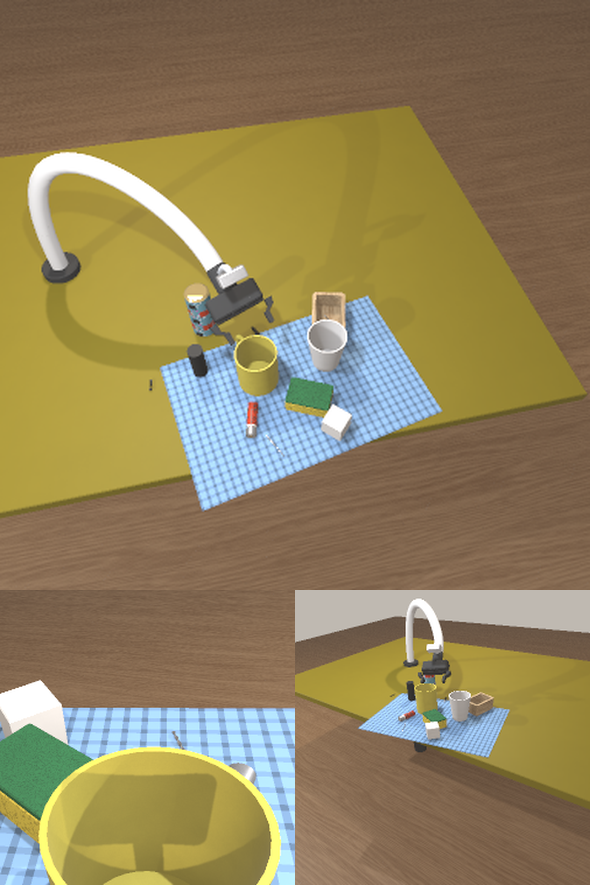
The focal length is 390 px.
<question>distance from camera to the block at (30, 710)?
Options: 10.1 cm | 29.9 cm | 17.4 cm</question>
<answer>29.9 cm</answer>
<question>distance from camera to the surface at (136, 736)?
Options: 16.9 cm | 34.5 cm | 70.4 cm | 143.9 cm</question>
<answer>34.5 cm</answer>
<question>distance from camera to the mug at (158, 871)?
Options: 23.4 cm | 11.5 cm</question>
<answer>23.4 cm</answer>
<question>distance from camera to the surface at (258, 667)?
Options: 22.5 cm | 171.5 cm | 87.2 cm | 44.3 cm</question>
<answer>171.5 cm</answer>
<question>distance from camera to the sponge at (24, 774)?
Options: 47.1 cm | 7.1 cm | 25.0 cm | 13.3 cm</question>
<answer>25.0 cm</answer>
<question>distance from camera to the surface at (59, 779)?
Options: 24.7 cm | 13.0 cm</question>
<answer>24.7 cm</answer>
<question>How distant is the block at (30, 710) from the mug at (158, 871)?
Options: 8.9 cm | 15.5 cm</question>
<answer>15.5 cm</answer>
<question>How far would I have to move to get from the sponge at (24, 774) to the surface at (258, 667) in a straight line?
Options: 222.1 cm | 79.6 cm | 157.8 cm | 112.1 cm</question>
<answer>157.8 cm</answer>
